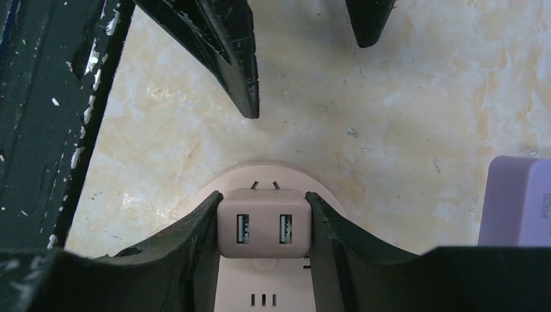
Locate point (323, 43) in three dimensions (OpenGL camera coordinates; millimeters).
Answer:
(32, 77, -189)

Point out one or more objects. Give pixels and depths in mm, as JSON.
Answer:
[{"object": "pink plug", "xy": [263, 231], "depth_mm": 116}]

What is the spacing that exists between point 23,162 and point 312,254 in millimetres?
199

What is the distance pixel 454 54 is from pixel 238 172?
16.7 centimetres

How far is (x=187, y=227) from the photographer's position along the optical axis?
0.306 ft

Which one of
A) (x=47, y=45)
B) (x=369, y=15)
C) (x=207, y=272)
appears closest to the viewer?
(x=207, y=272)

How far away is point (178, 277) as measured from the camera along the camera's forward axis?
0.069m

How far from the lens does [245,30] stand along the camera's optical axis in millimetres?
97

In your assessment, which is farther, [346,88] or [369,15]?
[346,88]

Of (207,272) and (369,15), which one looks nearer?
(207,272)

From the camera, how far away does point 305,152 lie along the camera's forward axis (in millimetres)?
192

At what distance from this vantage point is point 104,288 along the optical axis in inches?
1.74

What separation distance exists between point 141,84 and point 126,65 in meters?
0.017

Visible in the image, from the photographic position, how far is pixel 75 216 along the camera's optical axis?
19.1cm

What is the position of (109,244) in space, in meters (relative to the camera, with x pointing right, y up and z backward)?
(-0.115, -0.060, -0.192)

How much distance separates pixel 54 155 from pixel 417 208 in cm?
25.1

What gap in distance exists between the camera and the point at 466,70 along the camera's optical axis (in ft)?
0.629

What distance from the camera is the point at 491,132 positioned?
0.194 m
